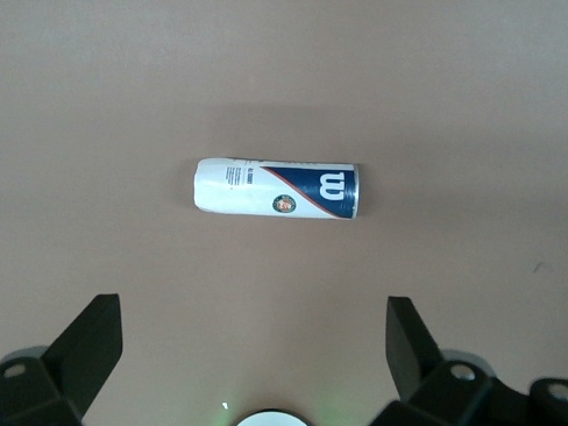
Query: In the real world, how long is the can in centimeters? Just the number.
Result: 21.0
Query: Planning a pinch grasp on the can: how wide is it in centimeters? Just the number.
Result: 6.9
